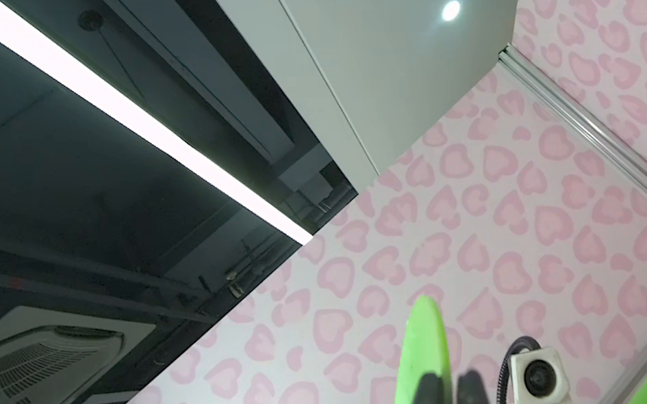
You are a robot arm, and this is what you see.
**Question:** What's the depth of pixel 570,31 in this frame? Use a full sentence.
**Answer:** Pixel 570,31 lies at roughly 27.0 in from the camera.

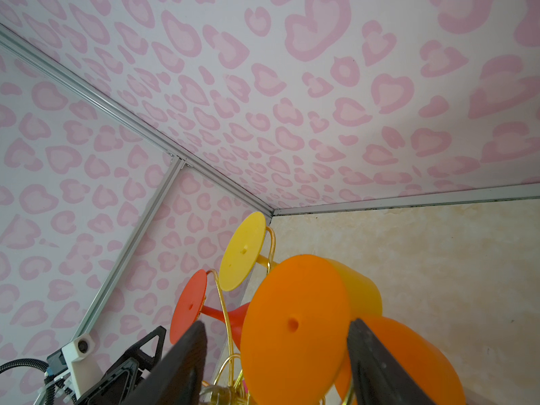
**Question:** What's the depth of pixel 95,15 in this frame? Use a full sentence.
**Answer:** Pixel 95,15 lies at roughly 17.1 in from the camera.

